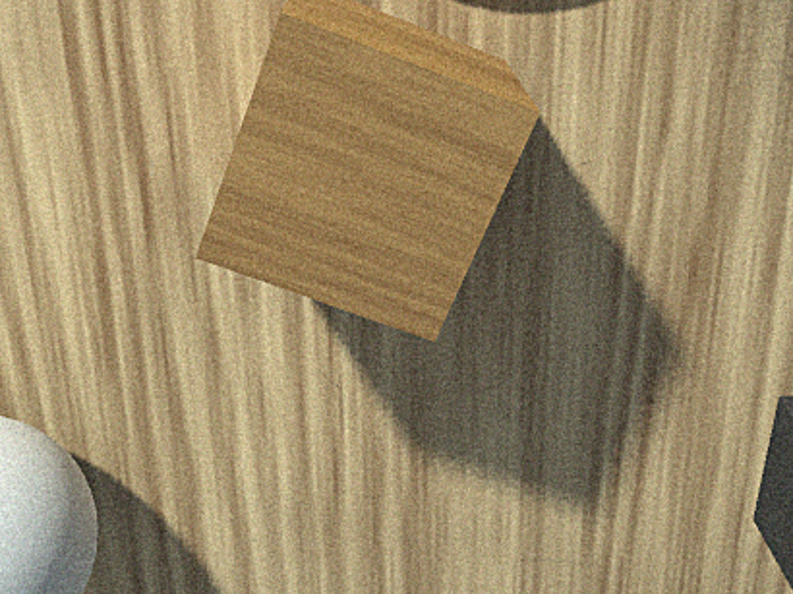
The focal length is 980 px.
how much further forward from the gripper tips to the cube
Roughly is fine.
9 centimeters or so.
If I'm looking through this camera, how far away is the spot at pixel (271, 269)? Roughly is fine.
I'd estimate 18 centimeters.
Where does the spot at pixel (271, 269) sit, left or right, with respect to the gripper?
Confirmed: left.
